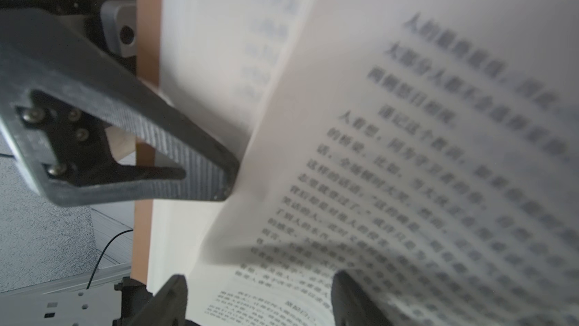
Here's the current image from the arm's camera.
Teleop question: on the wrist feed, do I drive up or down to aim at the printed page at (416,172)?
up
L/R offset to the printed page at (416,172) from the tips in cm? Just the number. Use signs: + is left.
-4.5
